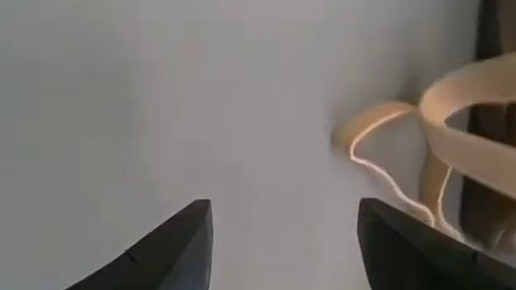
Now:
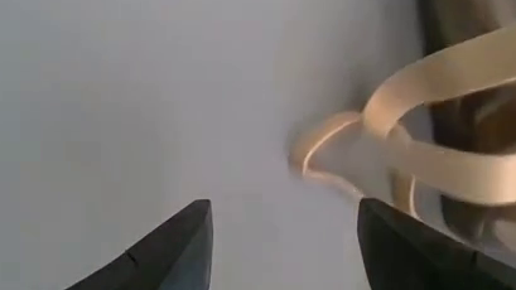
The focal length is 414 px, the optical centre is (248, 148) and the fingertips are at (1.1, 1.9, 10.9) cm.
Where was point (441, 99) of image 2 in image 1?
[500, 101]
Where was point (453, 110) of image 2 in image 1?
[498, 115]
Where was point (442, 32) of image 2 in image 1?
[500, 34]
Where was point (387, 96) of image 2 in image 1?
[444, 91]
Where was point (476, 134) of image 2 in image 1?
out of view
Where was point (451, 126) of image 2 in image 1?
[490, 131]
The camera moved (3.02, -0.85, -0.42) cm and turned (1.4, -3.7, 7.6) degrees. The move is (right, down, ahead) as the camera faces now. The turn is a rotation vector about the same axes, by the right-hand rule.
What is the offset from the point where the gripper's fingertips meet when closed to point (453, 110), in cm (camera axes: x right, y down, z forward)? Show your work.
Same point in image 1: (498, 115)
Lens distortion: small
With the camera's turn undone = (498, 115) rotated by (-1.4, 3.7, -7.6) degrees = (529, 88)
Disparity in x = 529 - 453 = 76 px
Pixels from centre = 529 - 248 = 281 px
Depth = (focal length × move right - pixels from centre × move ahead) / disparity = (414 × 3.02 - 281 × (-0.42)) / 76 = (1250.28 - (-118.02)) / 76 = 1368.3 / 76 = 18.0 cm
Right of the camera = (x - centre x) × depth / focal length = (453 - 248) × 18.0 / 414 = 8.9 cm
Down from the camera = (y - centre y) × depth / focal length = (110 - 148) × 18.0 / 414 = -1.7 cm
From the fingertips = (right, down, depth) - fingertips = (8.9, -1.7, 18.0) - (1.1, 1.9, 10.9) = (7.8, -3.6, 7.1) cm
Would closing now pinch that exact spot? no
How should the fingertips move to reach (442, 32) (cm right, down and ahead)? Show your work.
Same point in image 1: (500, 34)
Lens distortion: small
With the camera's turn undone = (500, 34) rotated by (-1.4, 3.7, -7.6) degrees = (518, 5)
Disparity in x = 518 - 442 = 76 px
Pixels from centre = 518 - 248 = 270 px
Depth = (focal length × move right - pixels from centre × move ahead) / disparity = (414 × 3.02 - 270 × (-0.42)) / 76 = (1250.28 - (-113.4)) / 76 = 1363.68 / 76 = 17.9 cm
Right of the camera = (x - centre x) × depth / focal length = (442 - 248) × 17.9 / 414 = 8.4 cm
Down from the camera = (y - centre y) × depth / focal length = (32 - 148) × 17.9 / 414 = -5.0 cm
From the fingertips = (right, down, depth) - fingertips = (8.4, -5.0, 17.9) - (1.1, 1.9, 10.9) = (7.3, -6.9, 7.0) cm
Would closing now pinch that exact spot? no
